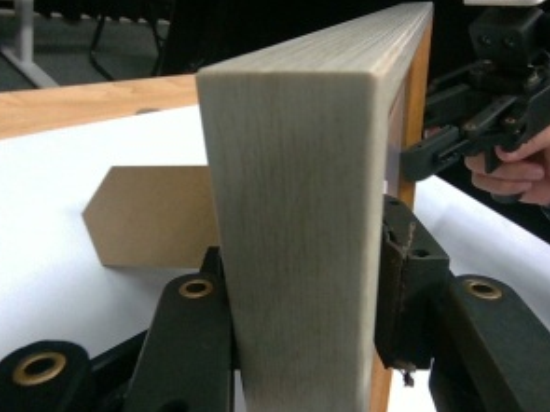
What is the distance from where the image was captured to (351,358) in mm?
67

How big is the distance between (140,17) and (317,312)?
2.646m

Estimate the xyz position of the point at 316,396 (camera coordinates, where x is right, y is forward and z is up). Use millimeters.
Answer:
(7, 73, -35)

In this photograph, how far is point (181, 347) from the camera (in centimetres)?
6.0

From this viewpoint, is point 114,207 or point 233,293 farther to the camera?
point 114,207

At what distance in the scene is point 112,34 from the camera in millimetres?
2152

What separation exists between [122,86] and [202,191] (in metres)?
0.326

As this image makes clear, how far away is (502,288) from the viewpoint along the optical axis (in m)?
0.072

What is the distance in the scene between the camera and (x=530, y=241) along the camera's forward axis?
1.595 feet

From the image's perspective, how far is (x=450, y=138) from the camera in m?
0.254

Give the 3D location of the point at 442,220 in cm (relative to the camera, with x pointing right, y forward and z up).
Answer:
(18.7, 44.7, -1.7)

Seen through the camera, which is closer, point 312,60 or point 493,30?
point 312,60

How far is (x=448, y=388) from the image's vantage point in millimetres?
69

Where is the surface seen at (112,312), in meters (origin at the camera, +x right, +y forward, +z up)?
(-0.089, 0.221, -0.058)

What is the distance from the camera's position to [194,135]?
403mm

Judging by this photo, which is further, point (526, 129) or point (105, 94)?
point (105, 94)

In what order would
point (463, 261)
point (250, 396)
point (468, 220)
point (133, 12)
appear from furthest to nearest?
point (133, 12), point (468, 220), point (463, 261), point (250, 396)

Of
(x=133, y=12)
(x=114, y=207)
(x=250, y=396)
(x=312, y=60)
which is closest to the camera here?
(x=312, y=60)

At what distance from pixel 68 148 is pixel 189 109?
15.7 cm

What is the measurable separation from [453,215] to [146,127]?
35.1 centimetres

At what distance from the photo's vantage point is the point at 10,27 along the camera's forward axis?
179.2cm

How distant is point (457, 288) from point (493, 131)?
0.221 m

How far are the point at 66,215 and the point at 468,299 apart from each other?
0.258 m
